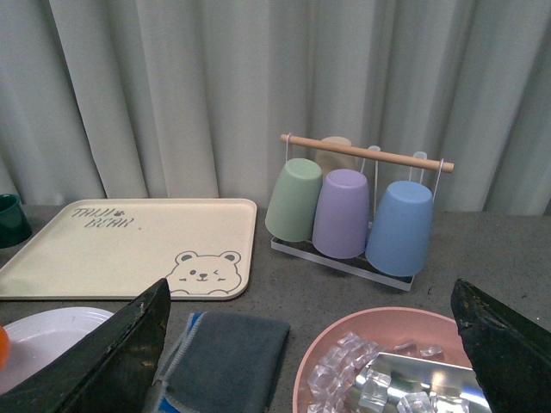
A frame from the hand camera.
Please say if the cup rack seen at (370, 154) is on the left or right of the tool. Right.
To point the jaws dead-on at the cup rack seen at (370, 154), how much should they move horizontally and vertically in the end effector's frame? 12.5 centimetres to the right, then 10.5 centimetres down.
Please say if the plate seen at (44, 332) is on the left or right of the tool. Left.
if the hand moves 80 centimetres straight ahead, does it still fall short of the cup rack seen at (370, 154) No
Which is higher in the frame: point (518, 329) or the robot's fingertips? The robot's fingertips.
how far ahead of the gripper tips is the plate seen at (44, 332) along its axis 19.9 centimetres.
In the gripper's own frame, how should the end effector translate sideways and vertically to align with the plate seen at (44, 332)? 28.3 centimetres to the left, then 25.7 centimetres down.
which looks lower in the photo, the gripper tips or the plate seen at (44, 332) The plate seen at (44, 332).
